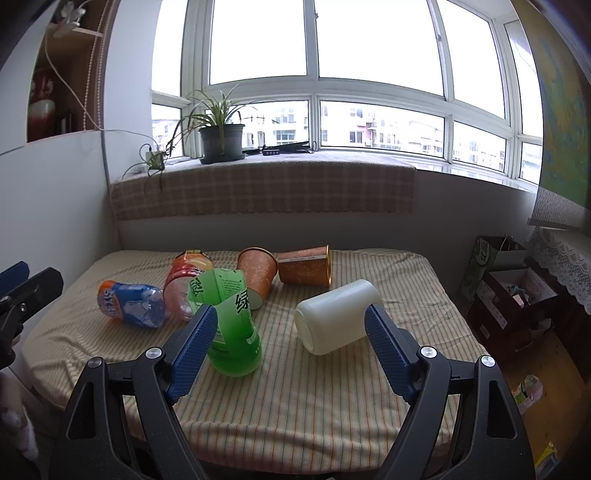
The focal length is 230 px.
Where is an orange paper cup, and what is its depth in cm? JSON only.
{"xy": [256, 273], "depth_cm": 33.8}
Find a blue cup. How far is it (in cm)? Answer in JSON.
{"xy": [129, 303], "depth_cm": 26.3}
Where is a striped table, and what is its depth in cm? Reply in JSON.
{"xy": [332, 398], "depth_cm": 20.3}
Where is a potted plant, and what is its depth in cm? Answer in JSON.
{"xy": [221, 140], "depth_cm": 53.0}
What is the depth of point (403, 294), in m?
0.351
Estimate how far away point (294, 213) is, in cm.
57.9
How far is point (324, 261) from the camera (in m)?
0.356
